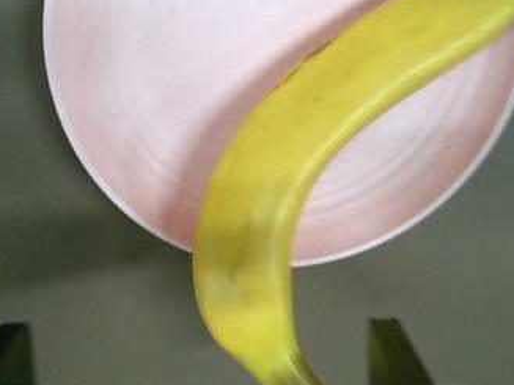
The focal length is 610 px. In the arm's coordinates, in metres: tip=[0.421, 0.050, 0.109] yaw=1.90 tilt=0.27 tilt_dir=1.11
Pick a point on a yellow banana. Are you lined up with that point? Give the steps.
Yellow banana: at (420, 33)
Spot straight below the gripper: (170, 196)
Error right in the image ≈ 0.095 m
Error up in the image ≈ 0.066 m
Image right, in the arm's axes = (cos(yaw), sin(yaw)) = (cos(1.90), sin(1.90)) = (-0.323, 0.946)
Image up, in the arm's axes = (-sin(yaw), cos(yaw)) = (-0.946, -0.323)
Move = error right × image right + error up × image up = 0.095 × (-0.323, 0.946) + 0.066 × (-0.946, -0.323) = (-0.093, 0.069) m
New position = tip + move = (0.421, 0.050) + (-0.093, 0.069) = (0.328, 0.119) m
Distance to move = √((-0.093)² + 0.069²) = 0.116 m
Lined up (within 0.02 m)? 0.116 ≥ 0.02, so no
